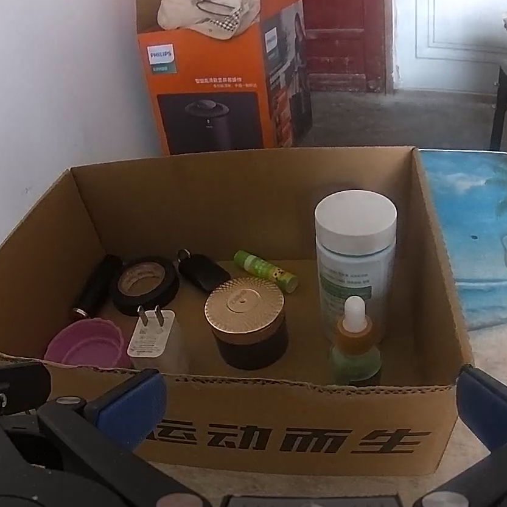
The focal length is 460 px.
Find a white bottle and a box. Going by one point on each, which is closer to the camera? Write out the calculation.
White bottle: at (355, 221), depth ≈ 27.5 cm
Box: at (240, 92), depth ≈ 125.9 cm
Comparison: 27.5 < 125.9
Closer to the camera: white bottle
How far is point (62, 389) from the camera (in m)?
0.209
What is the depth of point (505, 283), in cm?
37.6
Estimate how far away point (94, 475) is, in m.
0.061
